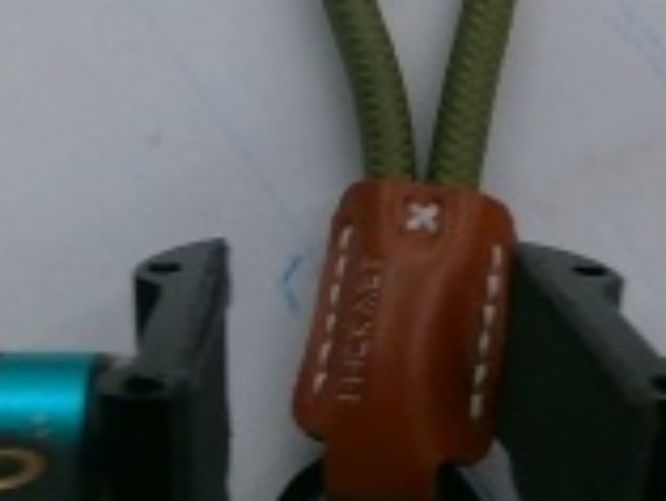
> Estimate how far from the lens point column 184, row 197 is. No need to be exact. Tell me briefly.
Around 13 cm.
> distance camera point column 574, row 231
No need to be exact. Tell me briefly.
About 12 cm from the camera.
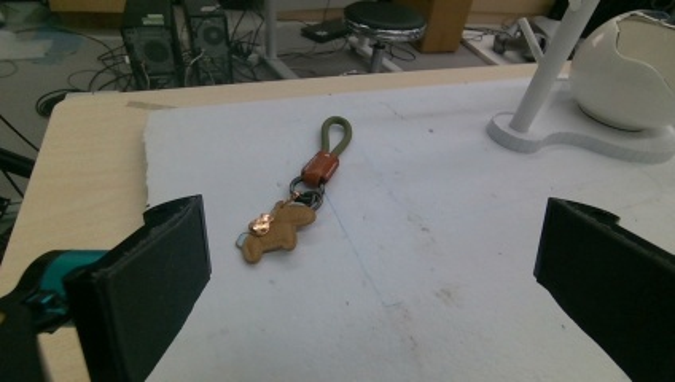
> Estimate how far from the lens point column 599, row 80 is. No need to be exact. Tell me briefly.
Around 37 cm.
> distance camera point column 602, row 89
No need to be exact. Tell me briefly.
About 37 cm from the camera.
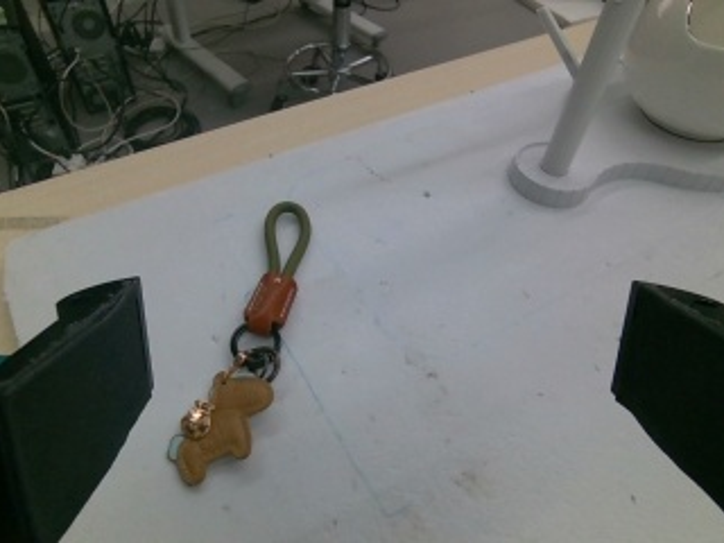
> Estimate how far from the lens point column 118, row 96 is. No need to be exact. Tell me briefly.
Around 145 cm.
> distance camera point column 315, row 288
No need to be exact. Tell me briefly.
About 30 cm from the camera.
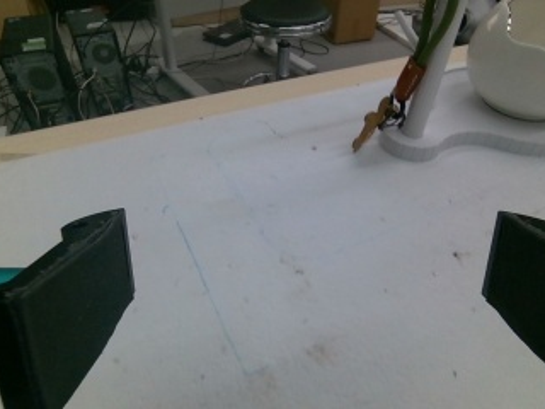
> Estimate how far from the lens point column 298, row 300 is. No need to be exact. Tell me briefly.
Around 23 cm.
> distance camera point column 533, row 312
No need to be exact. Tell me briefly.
About 8 cm from the camera.
